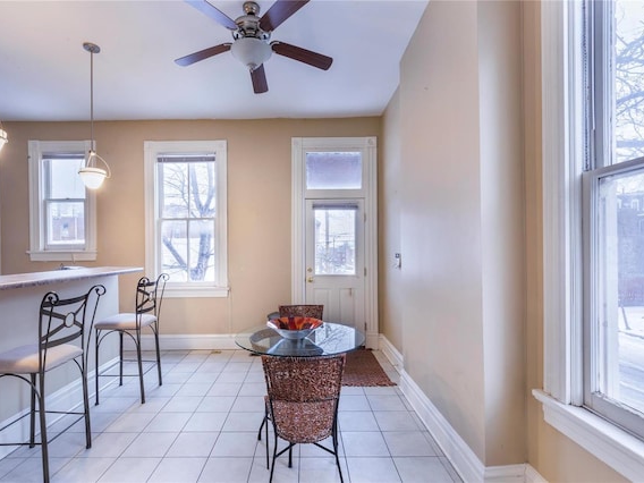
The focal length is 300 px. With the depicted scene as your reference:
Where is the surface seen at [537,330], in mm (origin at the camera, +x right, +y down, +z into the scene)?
(1041, 431, 1522)

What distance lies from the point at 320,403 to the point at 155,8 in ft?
9.09

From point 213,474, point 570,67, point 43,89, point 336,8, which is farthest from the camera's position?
point 43,89

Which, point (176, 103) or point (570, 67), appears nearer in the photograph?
point (570, 67)

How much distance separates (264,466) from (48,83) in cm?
394

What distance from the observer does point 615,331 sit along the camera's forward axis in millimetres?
1283

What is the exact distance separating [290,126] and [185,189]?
1596 millimetres

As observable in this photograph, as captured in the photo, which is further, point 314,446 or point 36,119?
point 36,119

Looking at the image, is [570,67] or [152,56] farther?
[152,56]

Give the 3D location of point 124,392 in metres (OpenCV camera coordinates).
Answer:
(-1.80, 1.38, 2.65)

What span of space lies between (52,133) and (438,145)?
15.2 ft

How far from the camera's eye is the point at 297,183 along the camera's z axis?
382 centimetres

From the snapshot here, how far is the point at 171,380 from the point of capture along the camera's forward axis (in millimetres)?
2914

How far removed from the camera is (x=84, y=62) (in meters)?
2.61

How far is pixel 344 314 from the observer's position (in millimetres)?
3837

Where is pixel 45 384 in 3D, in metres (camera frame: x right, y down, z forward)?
(-2.07, 1.07, 2.15)

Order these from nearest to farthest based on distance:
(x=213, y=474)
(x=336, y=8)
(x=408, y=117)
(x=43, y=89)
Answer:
(x=213, y=474) → (x=336, y=8) → (x=408, y=117) → (x=43, y=89)

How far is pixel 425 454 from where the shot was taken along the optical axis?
1.91 m

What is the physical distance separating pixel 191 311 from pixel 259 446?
2274 millimetres

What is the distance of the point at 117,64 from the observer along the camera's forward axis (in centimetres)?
264

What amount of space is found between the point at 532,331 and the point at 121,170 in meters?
4.46

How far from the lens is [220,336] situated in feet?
12.5

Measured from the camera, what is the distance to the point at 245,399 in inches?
101
